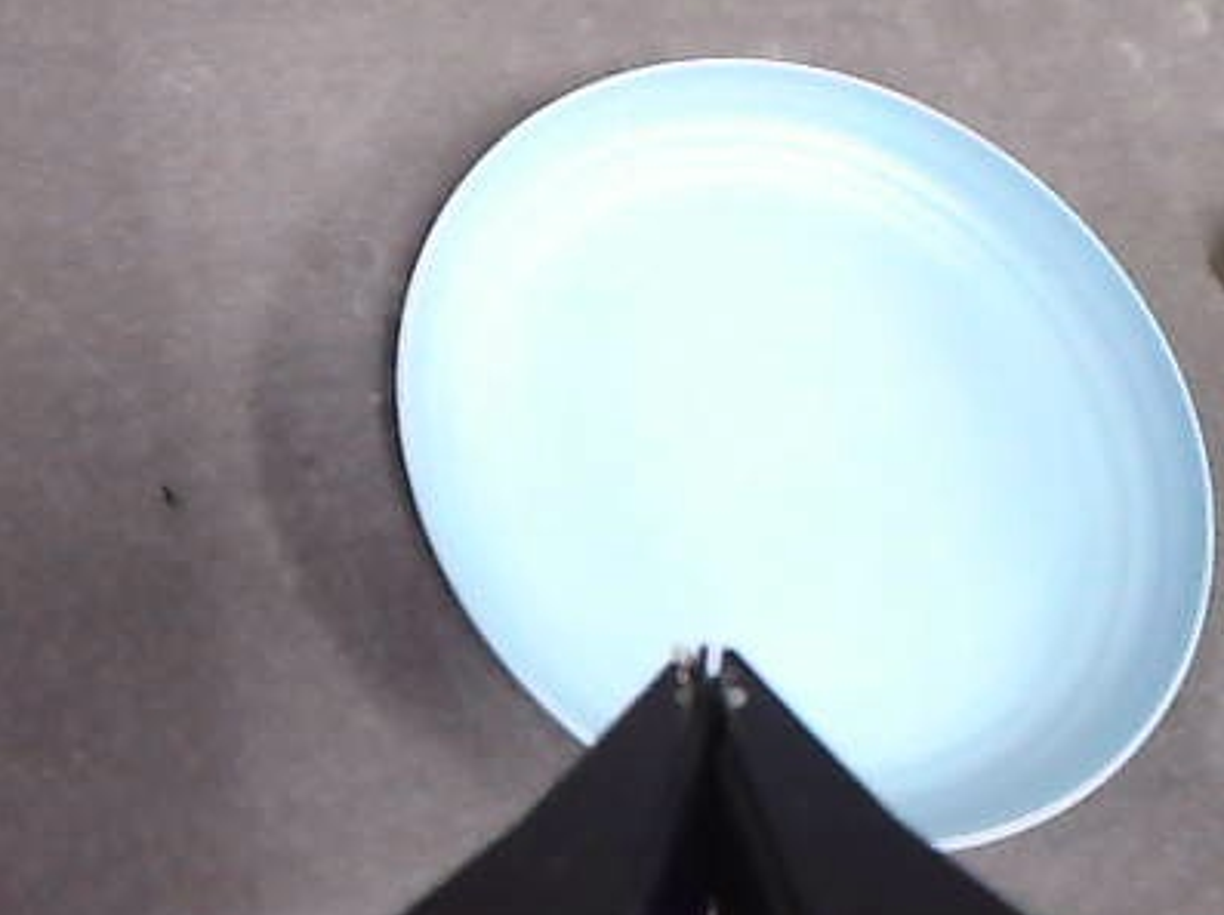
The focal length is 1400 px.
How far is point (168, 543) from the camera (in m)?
0.285
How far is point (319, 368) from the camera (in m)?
0.314
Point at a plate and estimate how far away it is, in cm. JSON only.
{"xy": [778, 380], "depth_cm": 34.4}
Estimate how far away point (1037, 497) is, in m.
0.352
